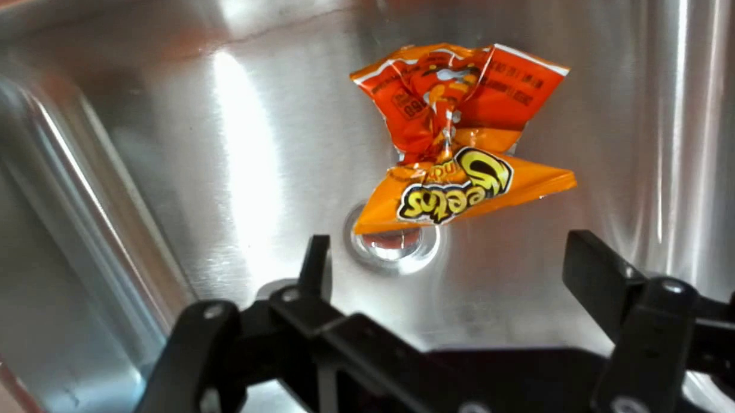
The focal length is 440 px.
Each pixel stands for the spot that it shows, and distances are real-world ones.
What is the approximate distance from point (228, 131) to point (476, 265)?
17.8 centimetres

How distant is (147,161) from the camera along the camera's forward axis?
27.6 centimetres

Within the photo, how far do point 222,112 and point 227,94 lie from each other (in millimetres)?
11

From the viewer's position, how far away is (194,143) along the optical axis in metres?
0.269

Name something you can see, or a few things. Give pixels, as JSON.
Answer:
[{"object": "crinkled orange-red film packet", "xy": [460, 138]}]

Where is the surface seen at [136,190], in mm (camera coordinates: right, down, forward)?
(-151, -11, 286)

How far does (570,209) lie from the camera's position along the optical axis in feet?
0.855

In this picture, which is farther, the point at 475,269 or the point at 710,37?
the point at 475,269

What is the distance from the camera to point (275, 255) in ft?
0.991

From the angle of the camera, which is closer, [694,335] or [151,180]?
[694,335]

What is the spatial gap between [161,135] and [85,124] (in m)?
0.043

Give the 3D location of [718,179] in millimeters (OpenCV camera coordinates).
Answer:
(184, -14, 231)

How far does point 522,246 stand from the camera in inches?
10.88

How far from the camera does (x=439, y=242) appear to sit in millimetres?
283

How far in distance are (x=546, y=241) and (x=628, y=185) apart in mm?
55

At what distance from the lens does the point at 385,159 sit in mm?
262

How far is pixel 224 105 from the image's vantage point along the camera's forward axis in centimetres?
25.6

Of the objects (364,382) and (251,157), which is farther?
(251,157)
